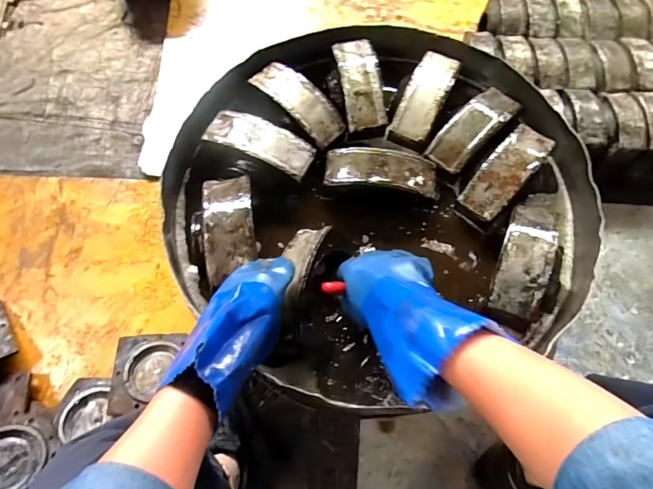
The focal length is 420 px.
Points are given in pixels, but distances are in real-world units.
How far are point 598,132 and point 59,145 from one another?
4.361ft

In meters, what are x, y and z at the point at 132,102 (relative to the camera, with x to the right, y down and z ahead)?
(-0.550, -0.403, 1.177)

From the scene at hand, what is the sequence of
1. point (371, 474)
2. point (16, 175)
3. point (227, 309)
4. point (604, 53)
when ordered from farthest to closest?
1. point (16, 175)
2. point (604, 53)
3. point (371, 474)
4. point (227, 309)

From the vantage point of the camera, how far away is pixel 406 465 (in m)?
0.763

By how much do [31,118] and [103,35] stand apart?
1.121 feet

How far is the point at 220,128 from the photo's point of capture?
0.602 m

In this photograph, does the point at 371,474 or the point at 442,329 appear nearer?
the point at 442,329

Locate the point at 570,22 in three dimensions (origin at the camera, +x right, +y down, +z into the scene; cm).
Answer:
(60.7, -55.1, 103.4)

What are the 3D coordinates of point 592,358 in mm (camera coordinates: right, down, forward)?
(541, 231, 845)

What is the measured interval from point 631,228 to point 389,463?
0.736 meters

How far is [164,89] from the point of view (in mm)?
1188

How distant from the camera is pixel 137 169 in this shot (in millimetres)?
1091

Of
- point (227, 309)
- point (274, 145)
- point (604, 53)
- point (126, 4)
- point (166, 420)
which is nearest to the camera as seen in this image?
point (166, 420)

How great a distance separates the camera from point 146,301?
0.932 meters

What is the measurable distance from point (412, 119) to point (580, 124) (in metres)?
0.491

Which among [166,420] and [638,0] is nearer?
[166,420]

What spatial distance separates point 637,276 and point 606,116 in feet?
1.159

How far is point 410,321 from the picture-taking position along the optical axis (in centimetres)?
36.2

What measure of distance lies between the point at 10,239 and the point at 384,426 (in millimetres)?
1006

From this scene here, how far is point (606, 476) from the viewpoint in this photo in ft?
0.737

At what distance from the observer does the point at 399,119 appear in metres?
0.627

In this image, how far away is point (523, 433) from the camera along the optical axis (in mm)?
288

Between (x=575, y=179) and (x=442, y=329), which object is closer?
(x=442, y=329)
